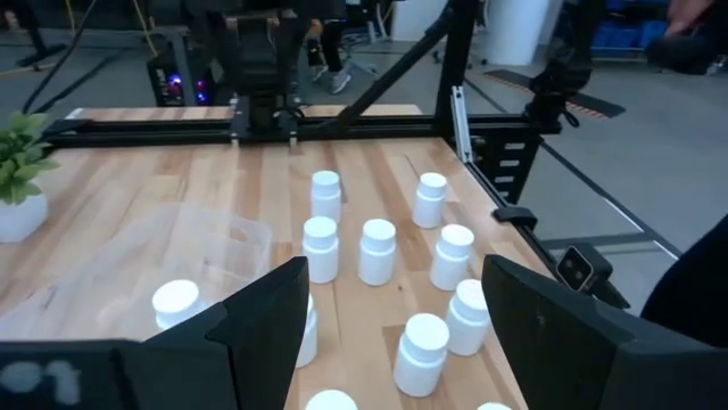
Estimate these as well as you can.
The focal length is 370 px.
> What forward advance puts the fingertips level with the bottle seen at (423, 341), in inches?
roughly 5.6 inches
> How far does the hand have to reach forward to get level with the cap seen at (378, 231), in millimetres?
roughly 272 millimetres
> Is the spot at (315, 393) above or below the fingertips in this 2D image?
below
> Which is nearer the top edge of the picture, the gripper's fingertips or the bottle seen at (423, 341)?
the gripper's fingertips
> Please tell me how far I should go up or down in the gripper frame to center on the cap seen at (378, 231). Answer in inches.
4.1 inches down
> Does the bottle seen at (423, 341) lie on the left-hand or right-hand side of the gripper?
right
